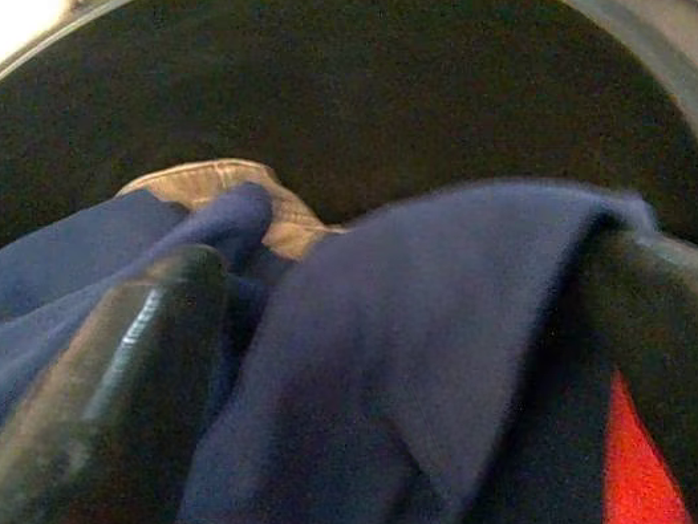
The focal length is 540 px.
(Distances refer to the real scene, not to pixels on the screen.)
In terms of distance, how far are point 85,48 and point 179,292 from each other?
205 millimetres

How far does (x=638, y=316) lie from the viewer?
0.263 feet

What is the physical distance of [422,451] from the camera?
10.8cm

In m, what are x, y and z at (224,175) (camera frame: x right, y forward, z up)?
(-0.066, 0.285, 0.046)

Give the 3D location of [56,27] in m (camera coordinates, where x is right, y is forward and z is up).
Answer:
(-0.124, 0.221, 0.100)

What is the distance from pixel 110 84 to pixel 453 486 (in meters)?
0.230

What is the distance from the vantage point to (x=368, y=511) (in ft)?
0.375

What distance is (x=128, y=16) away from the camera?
0.744ft

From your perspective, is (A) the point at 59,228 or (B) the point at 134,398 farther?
(A) the point at 59,228

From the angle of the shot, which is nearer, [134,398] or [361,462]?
[134,398]

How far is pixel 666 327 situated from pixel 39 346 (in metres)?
0.128

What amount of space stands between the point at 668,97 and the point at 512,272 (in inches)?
3.32

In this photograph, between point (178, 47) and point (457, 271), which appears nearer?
point (457, 271)

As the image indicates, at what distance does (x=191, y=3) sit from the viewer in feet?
0.752

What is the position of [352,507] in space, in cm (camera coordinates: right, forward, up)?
(0.1, 11.5, -5.2)

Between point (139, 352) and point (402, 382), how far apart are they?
0.062 m

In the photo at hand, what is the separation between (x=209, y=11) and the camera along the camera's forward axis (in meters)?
0.233

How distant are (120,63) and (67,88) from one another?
0.026 m

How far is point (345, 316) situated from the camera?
0.122m

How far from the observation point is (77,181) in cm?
26.1

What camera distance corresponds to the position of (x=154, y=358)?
6.6 cm

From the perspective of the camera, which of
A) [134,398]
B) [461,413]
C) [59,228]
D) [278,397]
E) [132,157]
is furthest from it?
[132,157]

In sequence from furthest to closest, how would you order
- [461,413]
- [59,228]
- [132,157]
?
[132,157] > [59,228] > [461,413]
